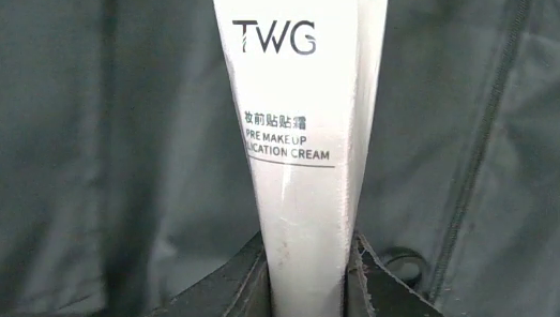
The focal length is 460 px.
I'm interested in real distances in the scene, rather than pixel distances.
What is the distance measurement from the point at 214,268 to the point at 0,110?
13.1 centimetres

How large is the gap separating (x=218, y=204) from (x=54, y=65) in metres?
0.102

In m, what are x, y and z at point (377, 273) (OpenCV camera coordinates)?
(0.022, 0.025, 0.099)

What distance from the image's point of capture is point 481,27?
0.664 feet

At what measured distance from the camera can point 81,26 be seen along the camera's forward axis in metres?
0.201

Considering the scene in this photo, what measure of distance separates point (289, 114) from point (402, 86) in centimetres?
14.3

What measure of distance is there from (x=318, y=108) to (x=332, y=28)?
0.048 ft

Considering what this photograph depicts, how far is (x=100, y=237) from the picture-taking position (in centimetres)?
24.1

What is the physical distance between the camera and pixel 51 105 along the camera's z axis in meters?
0.204

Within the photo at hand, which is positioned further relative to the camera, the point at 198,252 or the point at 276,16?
the point at 198,252

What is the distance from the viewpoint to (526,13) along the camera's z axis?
19.7 centimetres

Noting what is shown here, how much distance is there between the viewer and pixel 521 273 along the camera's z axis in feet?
0.763

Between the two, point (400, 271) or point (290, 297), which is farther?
point (400, 271)

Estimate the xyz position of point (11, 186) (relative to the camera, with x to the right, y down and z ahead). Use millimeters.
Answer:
(-112, 12, 206)

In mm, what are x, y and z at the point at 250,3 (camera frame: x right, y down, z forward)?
(-5, -27, 82)

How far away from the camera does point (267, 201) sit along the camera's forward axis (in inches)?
3.90

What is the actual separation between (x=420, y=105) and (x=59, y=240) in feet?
0.595

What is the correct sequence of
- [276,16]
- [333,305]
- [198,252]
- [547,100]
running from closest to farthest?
[276,16]
[333,305]
[547,100]
[198,252]

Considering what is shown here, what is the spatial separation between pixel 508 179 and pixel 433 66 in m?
0.068

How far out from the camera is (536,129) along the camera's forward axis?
0.209 m

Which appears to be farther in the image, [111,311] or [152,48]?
[111,311]

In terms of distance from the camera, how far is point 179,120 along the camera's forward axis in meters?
0.241

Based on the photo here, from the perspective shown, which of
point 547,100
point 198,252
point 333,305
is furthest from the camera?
point 198,252
